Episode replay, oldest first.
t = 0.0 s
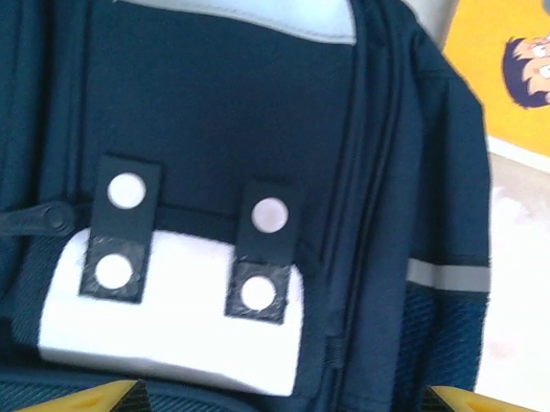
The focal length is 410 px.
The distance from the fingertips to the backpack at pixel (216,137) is 12 cm.
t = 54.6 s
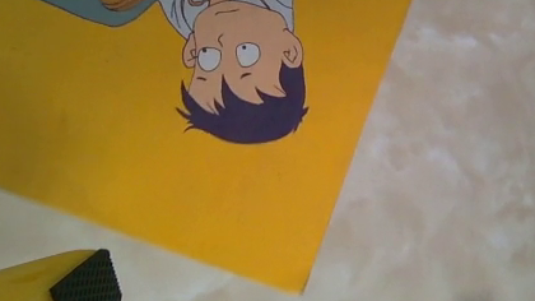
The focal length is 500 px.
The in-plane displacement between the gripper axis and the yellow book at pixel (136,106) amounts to 6 cm left and 1 cm up.
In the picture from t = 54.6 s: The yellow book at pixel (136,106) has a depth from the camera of 13 cm.
